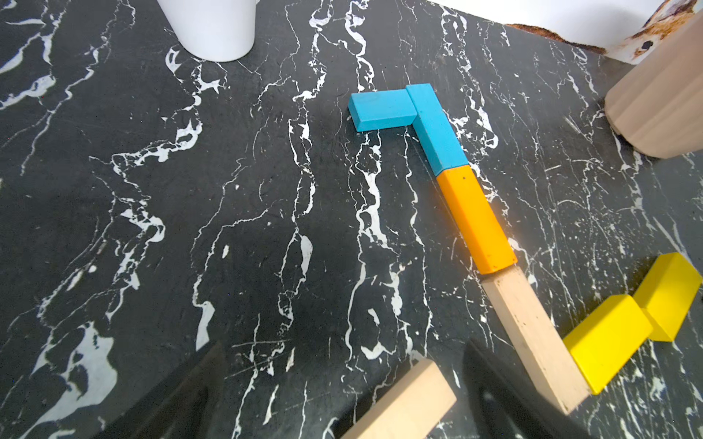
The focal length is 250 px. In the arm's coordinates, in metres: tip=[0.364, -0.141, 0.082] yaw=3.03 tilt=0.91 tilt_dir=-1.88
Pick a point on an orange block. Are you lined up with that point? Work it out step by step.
Orange block: at (482, 232)
Going straight down, the gripper lands at: (318, 343)
Error right in the image: about 0.127 m
Error up in the image: about 0.074 m
Image right, in the arm's axes = (cos(yaw), sin(yaw)) = (cos(3.03), sin(3.03)) = (-0.994, 0.111)
Image up, in the arm's axes = (-sin(yaw), cos(yaw)) = (-0.111, -0.994)
Move = error right * image right + error up * image up = 0.127 * (-0.994, 0.111) + 0.074 * (-0.111, -0.994) = (-0.134, -0.059) m
New position = tip + move = (0.364, -0.141) + (-0.134, -0.059) = (0.230, -0.200) m
Length of the move = sqrt((-0.134)^2 + (-0.059)^2) = 0.146 m
Lined up (within 0.02 m)? 0.146 >= 0.02, so no
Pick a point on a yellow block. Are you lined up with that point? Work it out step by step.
Yellow block: at (601, 343)
Going straight down, the gripper lands at: (318, 343)
Error right in the image: about 0.210 m
Error up in the image: about -0.003 m
Image right, in the arm's axes = (cos(yaw), sin(yaw)) = (cos(3.03), sin(3.03)) = (-0.994, 0.111)
Image up, in the arm's axes = (-sin(yaw), cos(yaw)) = (-0.111, -0.994)
Move = error right * image right + error up * image up = 0.210 * (-0.994, 0.111) + (-0.003) * (-0.111, -0.994) = (-0.208, 0.026) m
New position = tip + move = (0.364, -0.141) + (-0.208, 0.026) = (0.156, -0.115) m
Length of the move = sqrt((-0.208)^2 + 0.026^2) = 0.210 m
Lined up (within 0.02 m)? 0.210 >= 0.02, so no
